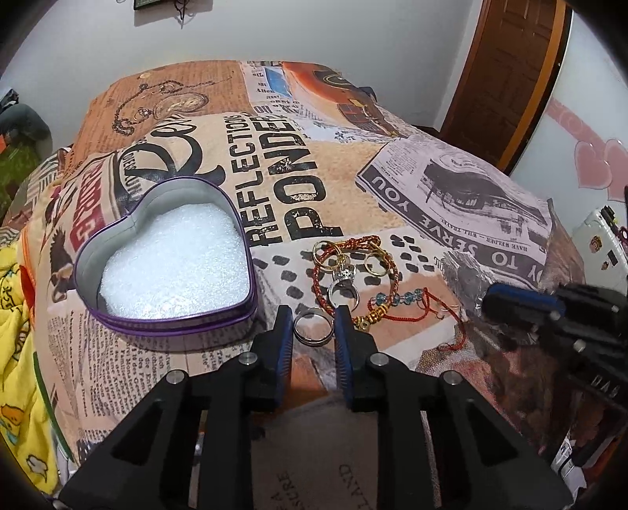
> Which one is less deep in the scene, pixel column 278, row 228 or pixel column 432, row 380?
pixel column 432, row 380
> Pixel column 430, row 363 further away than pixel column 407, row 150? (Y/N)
N
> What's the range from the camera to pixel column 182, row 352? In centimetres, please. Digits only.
9.9
